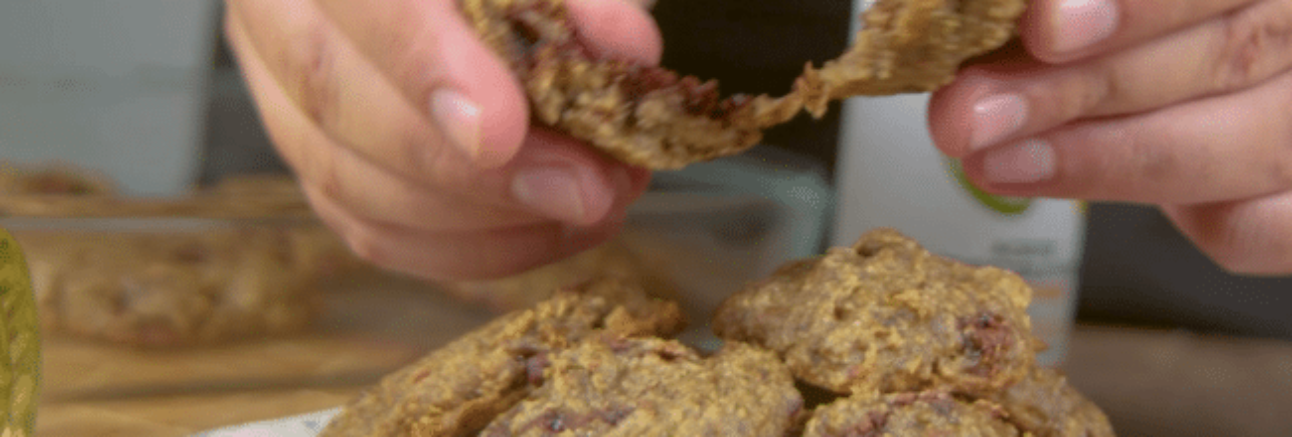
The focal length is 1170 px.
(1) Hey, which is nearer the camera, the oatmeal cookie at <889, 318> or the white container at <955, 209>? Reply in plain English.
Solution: Of the oatmeal cookie at <889, 318> and the white container at <955, 209>, the lower depth value goes to the oatmeal cookie.
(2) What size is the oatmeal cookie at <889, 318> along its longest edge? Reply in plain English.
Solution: The length of the oatmeal cookie at <889, 318> is about 6.4 cm.
